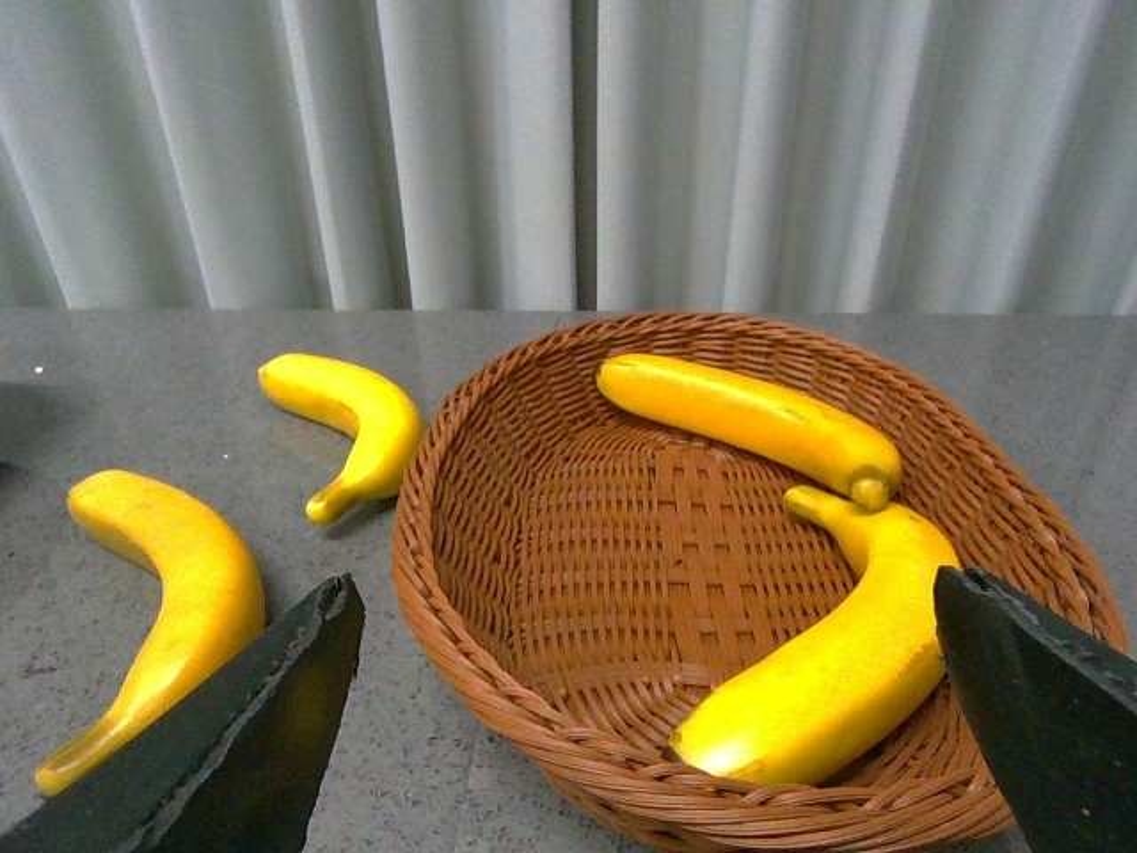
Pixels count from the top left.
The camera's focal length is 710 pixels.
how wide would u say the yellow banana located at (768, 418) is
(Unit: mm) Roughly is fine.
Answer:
It measures about 38 mm.
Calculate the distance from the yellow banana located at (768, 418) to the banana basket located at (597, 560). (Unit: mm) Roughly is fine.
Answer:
Around 124 mm, point to point.
